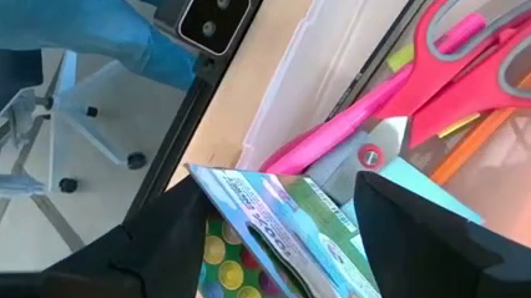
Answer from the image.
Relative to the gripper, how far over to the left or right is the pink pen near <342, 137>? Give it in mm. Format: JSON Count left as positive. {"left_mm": -35}
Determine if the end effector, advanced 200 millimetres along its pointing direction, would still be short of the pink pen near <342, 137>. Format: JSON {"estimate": false}
